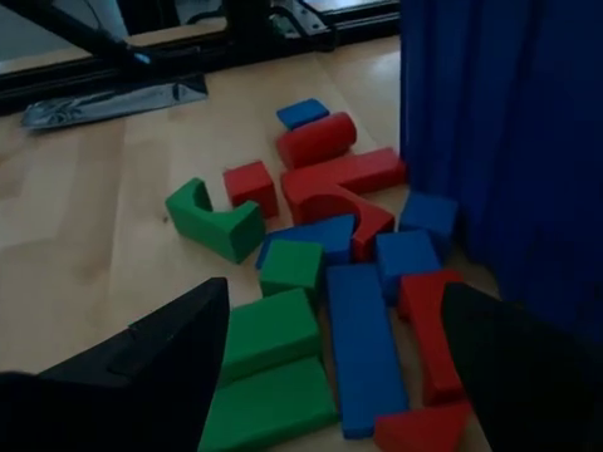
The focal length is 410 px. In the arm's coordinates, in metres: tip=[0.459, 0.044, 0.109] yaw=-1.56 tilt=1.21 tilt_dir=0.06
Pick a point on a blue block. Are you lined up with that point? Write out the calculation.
Blue block: pixel (372, 393)
Spot straight below the gripper: (347, 439)
Gap right in the image ~ 0.012 m
Gap up in the image ~ 0.018 m
Image right, in the arm's axes = (cos(yaw), sin(yaw)) = (cos(-1.56), sin(-1.56)) = (0.011, -1.000)
Image up, in the arm's axes = (-sin(yaw), cos(yaw)) = (1.000, 0.011)
Move = gap right * image right + gap up * image up = 0.012 * (0.011, -1.000) + 0.018 * (1.000, 0.011) = (0.018, -0.012) m
New position = tip + move = (0.459, 0.044) + (0.018, -0.012) = (0.477, 0.032) m
Length of the move = sqrt(0.018**2 + (-0.012)**2) = 0.022 m
Lined up (within 0.02 m)? 0.022 >= 0.02, so no
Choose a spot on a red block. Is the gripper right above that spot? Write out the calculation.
Red block: pixel (246, 180)
Spot straight below the gripper: (347, 439)
Gap right in the image ~ -0.053 m
Gap up in the image ~ 0.161 m
Image right, in the arm's axes = (cos(yaw), sin(yaw)) = (cos(-1.56), sin(-1.56)) = (0.011, -1.000)
Image up, in the arm's axes = (-sin(yaw), cos(yaw)) = (1.000, 0.011)
Move = gap right * image right + gap up * image up = -0.053 * (0.011, -1.000) + 0.161 * (1.000, 0.011) = (0.160, 0.055) m
New position = tip + move = (0.459, 0.044) + (0.160, 0.055) = (0.619, 0.099) m
Length of the move = sqrt(0.160**2 + 0.055**2) = 0.169 m
Lined up (within 0.02 m)? 0.169 >= 0.02, so no
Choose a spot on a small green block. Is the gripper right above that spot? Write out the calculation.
Small green block: pixel (230, 231)
Spot straight below the gripper: (347, 439)
Gap right in the image ~ -0.060 m
Gap up in the image ~ 0.115 m
Image right, in the arm's axes = (cos(yaw), sin(yaw)) = (cos(-1.56), sin(-1.56)) = (0.011, -1.000)
Image up, in the arm's axes = (-sin(yaw), cos(yaw)) = (1.000, 0.011)
Move = gap right * image right + gap up * image up = -0.060 * (0.011, -1.000) + 0.115 * (1.000, 0.011) = (0.114, 0.061) m
New position = tip + move = (0.459, 0.044) + (0.114, 0.061) = (0.573, 0.105) m
Length of the move = sqrt(0.114**2 + 0.061**2) = 0.129 m
Lined up (within 0.02 m)? 0.129 >= 0.02, so no
